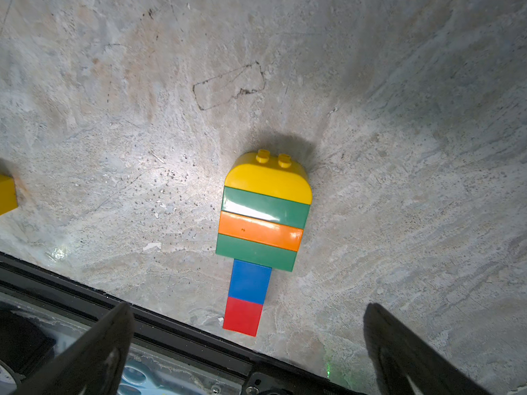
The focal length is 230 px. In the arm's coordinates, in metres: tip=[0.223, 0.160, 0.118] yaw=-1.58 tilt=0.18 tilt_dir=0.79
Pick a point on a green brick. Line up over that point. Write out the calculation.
Green brick: at (265, 208)
Spot straight below the gripper: (261, 218)
Error right in the picture ≈ 0.004 m
Error up in the picture ≈ 0.009 m
Picture right, in the arm's axes = (cos(yaw), sin(yaw)) = (cos(-1.58), sin(-1.58)) = (-0.009, -1.000)
Picture up, in the arm's axes = (-sin(yaw), cos(yaw)) = (1.000, -0.009)
Move = error right * picture right + error up * picture up = 0.004 * (-0.009, -1.000) + 0.009 * (1.000, -0.009) = (0.009, -0.004) m
Target = tip + move = (0.223, 0.160) + (0.009, -0.004) = (0.232, 0.156) m
Distance to move = sqrt(0.009^2 + (-0.004)^2) = 0.010 m
Lined up before moving (within 0.02 m)? 0.010 < 0.02, so yes
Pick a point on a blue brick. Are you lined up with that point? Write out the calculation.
Blue brick: at (249, 279)
Spot straight below the gripper: (261, 218)
Error right in the picture ≈ -0.008 m
Error up in the picture ≈ -0.054 m
Picture right, in the arm's axes = (cos(yaw), sin(yaw)) = (cos(-1.58), sin(-1.58)) = (-0.009, -1.000)
Picture up, in the arm's axes = (-sin(yaw), cos(yaw)) = (1.000, -0.009)
Move = error right * picture right + error up * picture up = -0.008 * (-0.009, -1.000) + (-0.054) * (1.000, -0.009) = (-0.054, 0.008) m
Target = tip + move = (0.223, 0.160) + (-0.054, 0.008) = (0.169, 0.168) m
Distance to move = sqrt((-0.054)^2 + 0.008^2) = 0.055 m
Lined up (within 0.02 m)? 0.055 >= 0.02, so no
